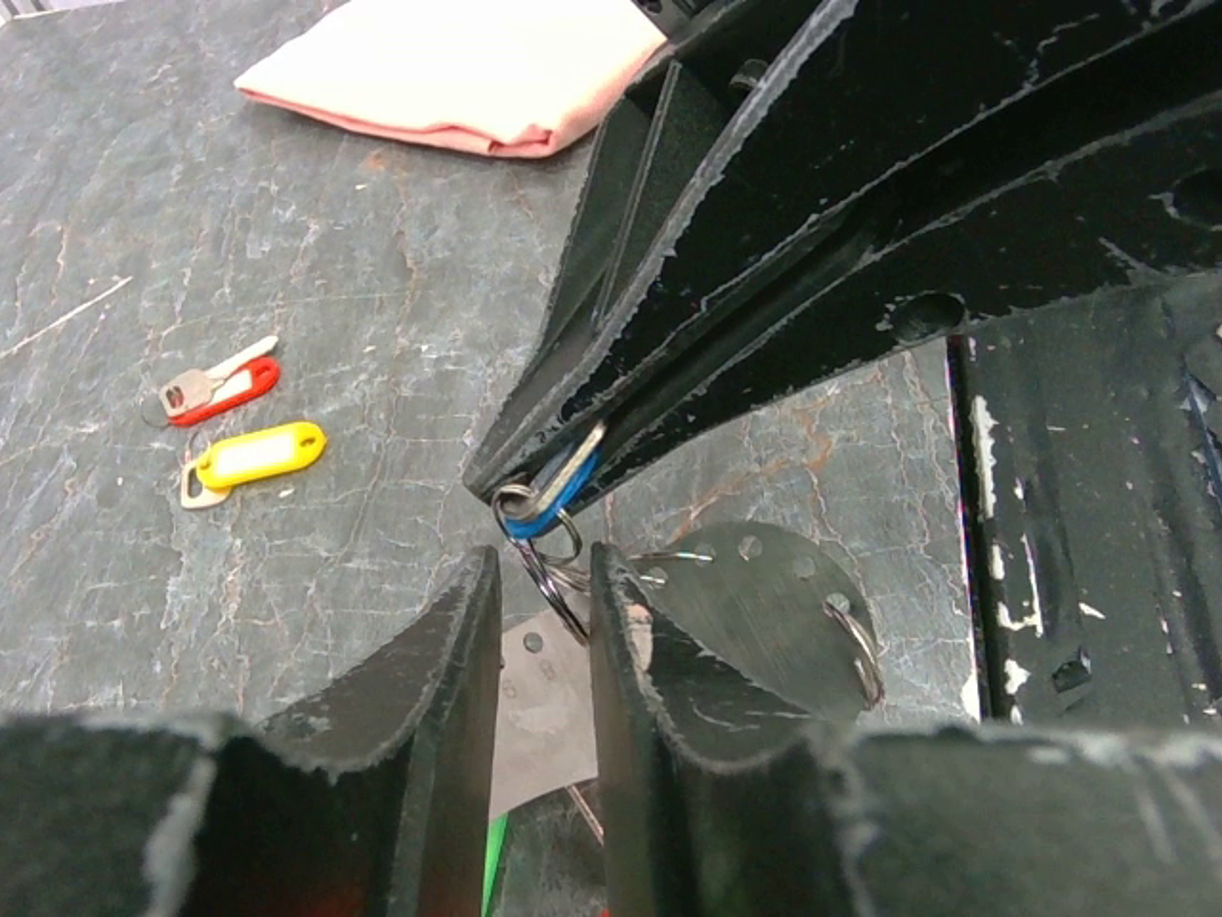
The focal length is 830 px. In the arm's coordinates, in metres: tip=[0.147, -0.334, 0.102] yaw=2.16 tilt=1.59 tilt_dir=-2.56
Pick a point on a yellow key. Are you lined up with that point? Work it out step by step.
Yellow key: at (264, 453)
Where the gripper would land if it went straight down: (624, 751)
Offset right in the image ≈ -0.125 m
Offset up in the image ≈ 0.117 m
Image right, in the arm's axes = (cos(yaw), sin(yaw)) = (cos(2.16), sin(2.16)) = (-0.556, 0.831)
Image up, in the arm's axes = (-sin(yaw), cos(yaw)) = (-0.831, -0.556)
Move = offset right × image right + offset up × image up = -0.125 × (-0.556, 0.831) + 0.117 × (-0.831, -0.556) = (-0.028, -0.169) m
New position = tip + move = (0.147, -0.334) + (-0.028, -0.169) = (0.119, -0.503) m
Length of the move = √((-0.028)² + (-0.169)²) = 0.171 m
Lined up (within 0.02 m)? 0.171 ≥ 0.02, so no
